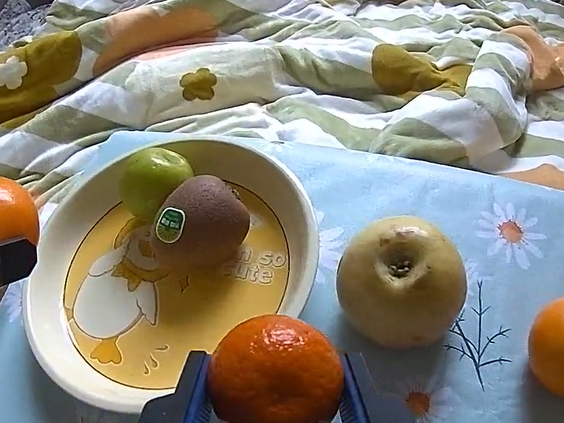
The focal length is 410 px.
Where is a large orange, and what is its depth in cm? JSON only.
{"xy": [276, 370], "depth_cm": 9.8}
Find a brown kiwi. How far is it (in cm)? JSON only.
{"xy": [202, 224], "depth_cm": 23.6}
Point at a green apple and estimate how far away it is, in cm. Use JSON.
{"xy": [153, 173], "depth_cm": 25.8}
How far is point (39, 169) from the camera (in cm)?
65.7
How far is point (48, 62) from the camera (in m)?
0.689
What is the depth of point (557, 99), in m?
0.596
